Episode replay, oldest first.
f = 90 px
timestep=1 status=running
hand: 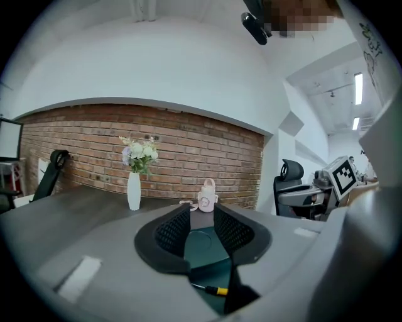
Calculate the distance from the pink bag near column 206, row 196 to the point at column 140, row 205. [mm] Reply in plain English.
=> 414 mm
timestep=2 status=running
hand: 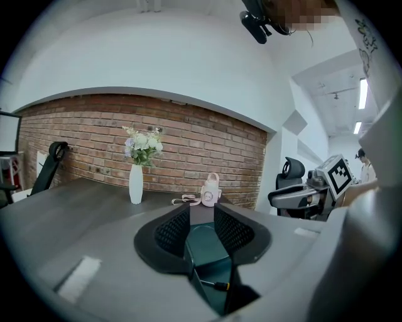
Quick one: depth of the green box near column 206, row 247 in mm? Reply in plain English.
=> I'd say 199 mm.
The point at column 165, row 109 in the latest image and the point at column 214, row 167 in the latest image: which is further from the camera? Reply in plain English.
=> The more distant is the point at column 214, row 167 in the latest image.
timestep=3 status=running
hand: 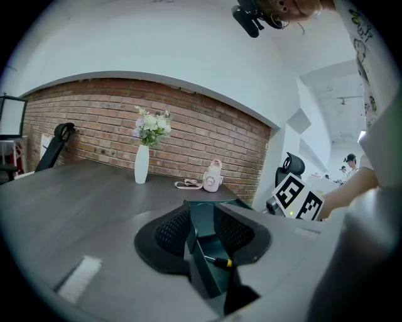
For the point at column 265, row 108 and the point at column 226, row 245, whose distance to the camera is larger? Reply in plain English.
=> The point at column 265, row 108 is further away.
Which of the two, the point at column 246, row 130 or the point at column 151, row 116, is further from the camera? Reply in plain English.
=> I think the point at column 246, row 130.
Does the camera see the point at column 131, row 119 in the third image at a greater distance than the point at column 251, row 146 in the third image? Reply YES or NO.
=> NO
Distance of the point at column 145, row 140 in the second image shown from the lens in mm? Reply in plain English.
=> Its depth is about 388 mm.
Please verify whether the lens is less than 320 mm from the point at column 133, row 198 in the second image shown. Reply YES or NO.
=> NO
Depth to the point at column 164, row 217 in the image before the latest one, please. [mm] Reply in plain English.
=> I'd say 79 mm.
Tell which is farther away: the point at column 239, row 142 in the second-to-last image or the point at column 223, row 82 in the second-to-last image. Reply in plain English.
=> The point at column 239, row 142 in the second-to-last image, I'd say.
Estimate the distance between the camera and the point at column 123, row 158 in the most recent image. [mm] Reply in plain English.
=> Somewhere near 592 mm.
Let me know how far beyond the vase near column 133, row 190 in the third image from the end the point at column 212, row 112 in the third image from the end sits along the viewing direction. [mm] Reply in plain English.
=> The point at column 212, row 112 in the third image from the end is farther by 201 mm.
